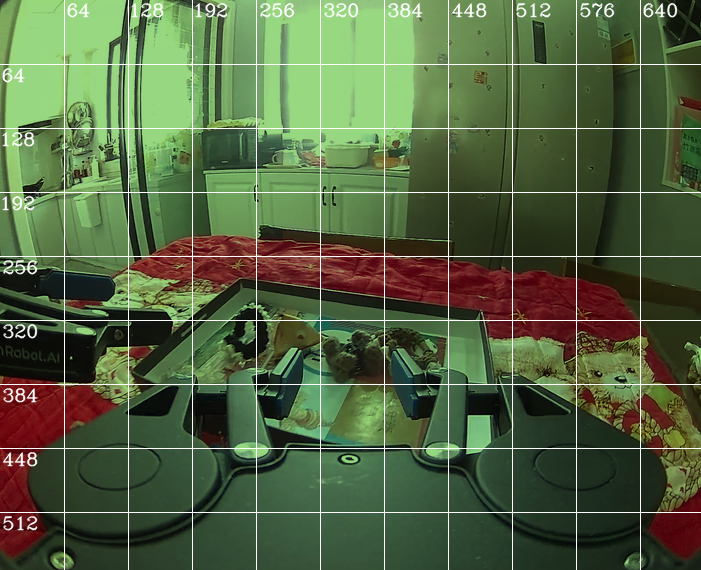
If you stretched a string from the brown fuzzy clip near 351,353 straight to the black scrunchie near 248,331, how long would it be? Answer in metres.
0.13 meters

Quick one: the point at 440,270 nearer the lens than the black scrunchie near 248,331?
no

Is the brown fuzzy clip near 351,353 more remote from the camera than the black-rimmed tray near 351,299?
no

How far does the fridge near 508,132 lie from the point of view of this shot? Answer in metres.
1.11 meters

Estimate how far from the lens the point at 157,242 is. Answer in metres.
1.91 meters

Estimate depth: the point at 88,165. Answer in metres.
2.62 meters

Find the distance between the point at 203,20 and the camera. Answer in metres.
1.66 meters

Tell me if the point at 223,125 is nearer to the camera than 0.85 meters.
no

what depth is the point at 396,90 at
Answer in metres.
1.86 meters

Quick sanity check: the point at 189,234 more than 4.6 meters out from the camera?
no

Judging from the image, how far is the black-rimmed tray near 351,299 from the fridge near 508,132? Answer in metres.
1.13 meters

